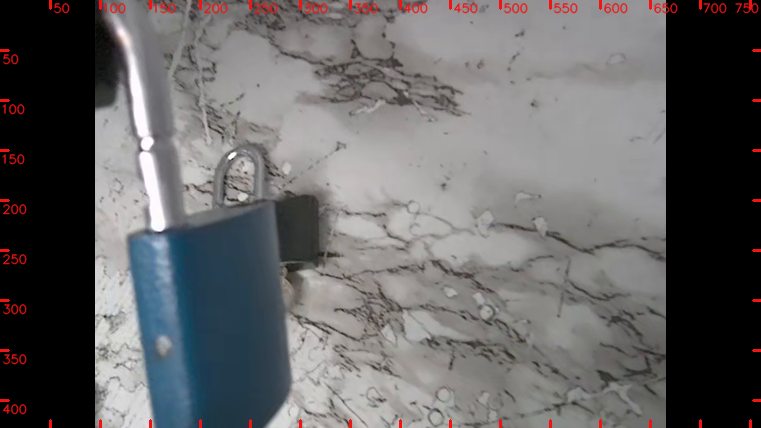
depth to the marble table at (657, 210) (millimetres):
223
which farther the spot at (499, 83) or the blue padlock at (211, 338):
spot at (499, 83)
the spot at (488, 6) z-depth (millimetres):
264
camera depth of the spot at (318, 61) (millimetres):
269
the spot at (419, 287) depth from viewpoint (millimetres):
225
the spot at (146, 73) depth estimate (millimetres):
71
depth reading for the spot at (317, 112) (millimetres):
260
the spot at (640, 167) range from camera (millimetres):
230
